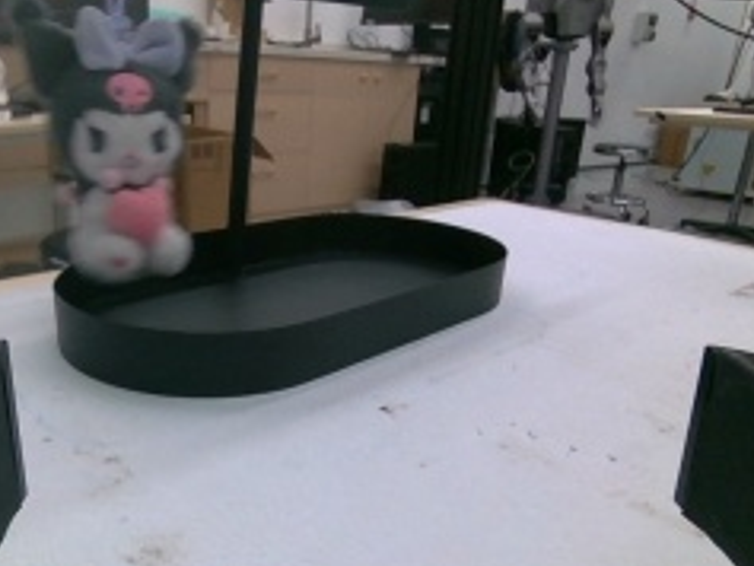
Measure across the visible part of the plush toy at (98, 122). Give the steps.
True size ≈ 12.4 cm
Endpoints: (92, 274), (103, 14)
Apparent size = sqrt((103 - 92)^2 + (274 - 14)^2) = 260 px
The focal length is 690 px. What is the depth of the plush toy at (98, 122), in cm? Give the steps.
Depth = focal length * true size / apparent size = 690 * 12.4 / 260 = 32.9 cm
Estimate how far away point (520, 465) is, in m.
0.254
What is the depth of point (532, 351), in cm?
35.8
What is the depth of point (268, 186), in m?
3.114
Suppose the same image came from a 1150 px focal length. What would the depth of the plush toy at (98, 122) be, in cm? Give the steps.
Depth = focal length * true size / apparent size = 1150 * 12.4 / 260 = 54.8 cm
